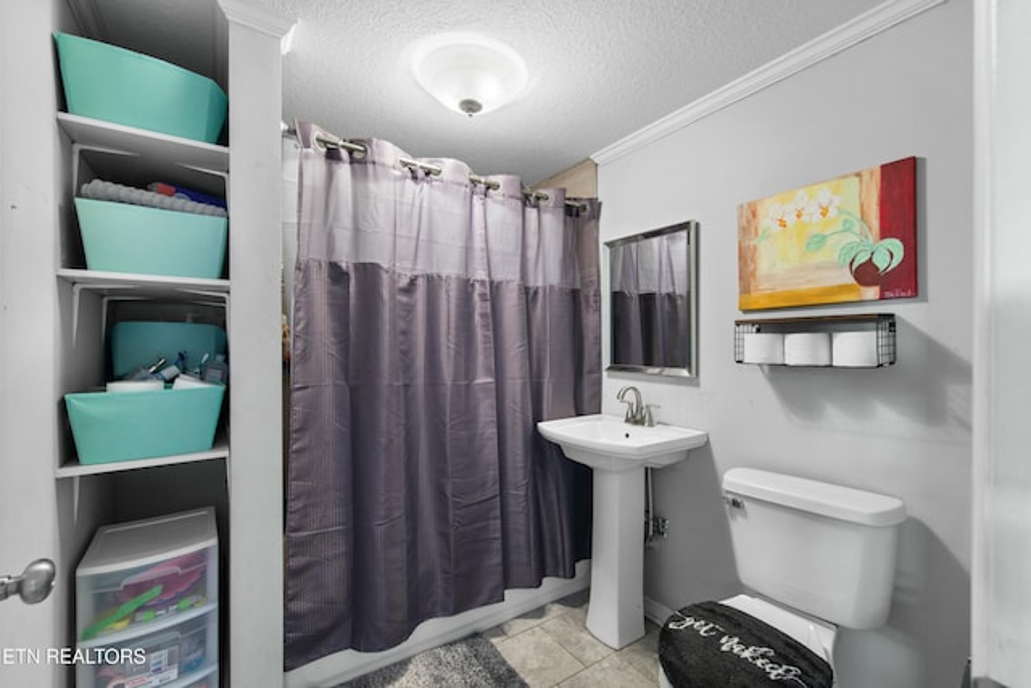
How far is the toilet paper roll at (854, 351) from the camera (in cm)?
130.2
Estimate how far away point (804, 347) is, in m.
1.403
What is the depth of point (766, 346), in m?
1.527
